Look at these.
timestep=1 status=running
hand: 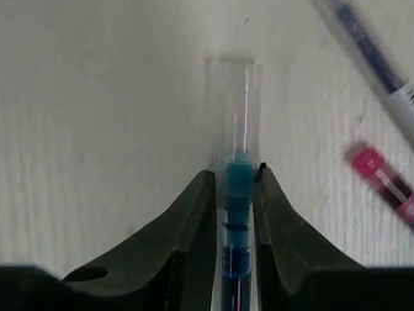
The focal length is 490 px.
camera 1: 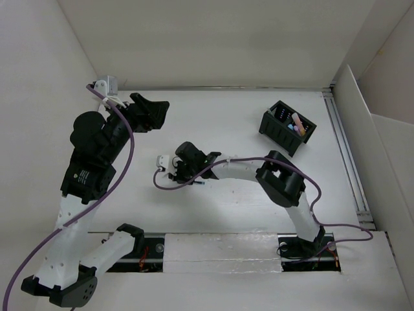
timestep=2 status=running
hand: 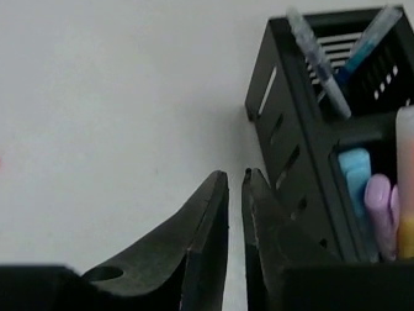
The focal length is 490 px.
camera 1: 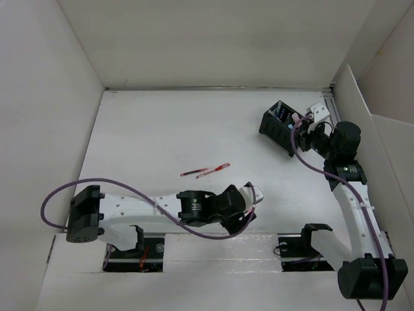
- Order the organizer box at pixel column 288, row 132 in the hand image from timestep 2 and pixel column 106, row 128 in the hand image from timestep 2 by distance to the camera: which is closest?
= organizer box at pixel column 288, row 132 in the hand image from timestep 2
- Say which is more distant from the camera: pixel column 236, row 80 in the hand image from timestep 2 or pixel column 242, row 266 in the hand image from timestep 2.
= pixel column 236, row 80 in the hand image from timestep 2
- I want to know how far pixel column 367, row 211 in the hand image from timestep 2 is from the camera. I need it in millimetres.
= 292
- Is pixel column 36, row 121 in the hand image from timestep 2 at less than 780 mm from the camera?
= yes
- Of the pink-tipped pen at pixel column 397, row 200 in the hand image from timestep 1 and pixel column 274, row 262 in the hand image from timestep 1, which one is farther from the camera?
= pink-tipped pen at pixel column 397, row 200 in the hand image from timestep 1
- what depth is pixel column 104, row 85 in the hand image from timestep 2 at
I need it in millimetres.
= 450
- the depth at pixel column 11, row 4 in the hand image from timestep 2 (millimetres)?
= 477
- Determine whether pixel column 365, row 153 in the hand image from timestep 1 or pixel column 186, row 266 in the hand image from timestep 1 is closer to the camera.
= pixel column 186, row 266 in the hand image from timestep 1
